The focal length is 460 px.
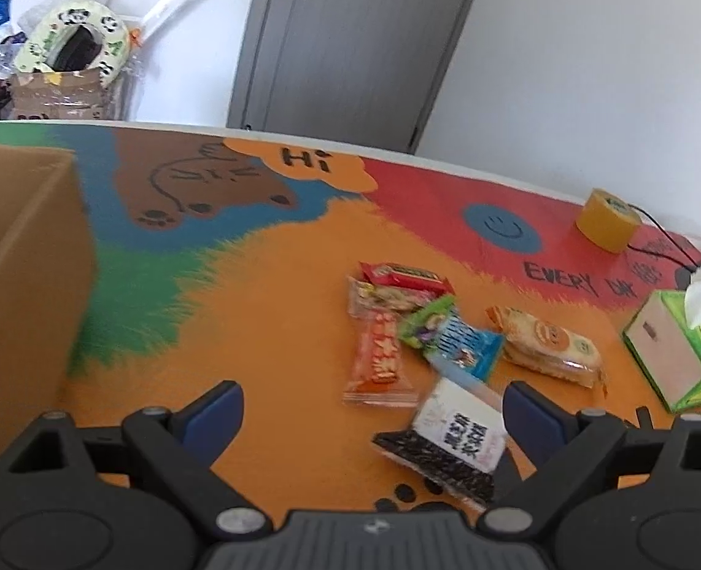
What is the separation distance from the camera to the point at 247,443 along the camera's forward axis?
0.211m

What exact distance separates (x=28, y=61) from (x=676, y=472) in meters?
1.737

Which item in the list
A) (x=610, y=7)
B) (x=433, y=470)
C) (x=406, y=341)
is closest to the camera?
(x=433, y=470)

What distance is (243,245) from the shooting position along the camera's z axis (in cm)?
32.4

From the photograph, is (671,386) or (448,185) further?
(448,185)

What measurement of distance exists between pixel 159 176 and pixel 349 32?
5.133 feet

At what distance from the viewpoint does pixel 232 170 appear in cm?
40.2

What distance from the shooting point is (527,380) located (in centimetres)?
29.4

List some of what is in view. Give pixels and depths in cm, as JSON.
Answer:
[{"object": "green tissue box", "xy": [693, 353], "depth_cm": 28.3}, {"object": "biscuit pack", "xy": [549, 347], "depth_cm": 29.1}, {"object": "orange packet", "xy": [380, 359], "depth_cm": 25.0}, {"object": "blue packet", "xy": [463, 347], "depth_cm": 27.7}, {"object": "cardboard box", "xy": [12, 298], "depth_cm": 13.1}, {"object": "yellow tape roll", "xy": [609, 219], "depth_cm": 48.7}]

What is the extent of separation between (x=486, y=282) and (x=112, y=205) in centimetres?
31.2

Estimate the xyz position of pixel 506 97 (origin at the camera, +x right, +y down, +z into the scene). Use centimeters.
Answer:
(51.4, -62.4, 136.2)

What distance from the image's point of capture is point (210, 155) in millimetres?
414

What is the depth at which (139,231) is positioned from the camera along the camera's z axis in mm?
306

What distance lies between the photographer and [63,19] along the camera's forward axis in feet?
3.447

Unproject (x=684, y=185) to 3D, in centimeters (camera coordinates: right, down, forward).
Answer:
(67.9, -20.2, 73.4)

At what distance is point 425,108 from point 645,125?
121.8cm

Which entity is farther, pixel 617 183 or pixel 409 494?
pixel 617 183

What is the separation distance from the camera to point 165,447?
80mm
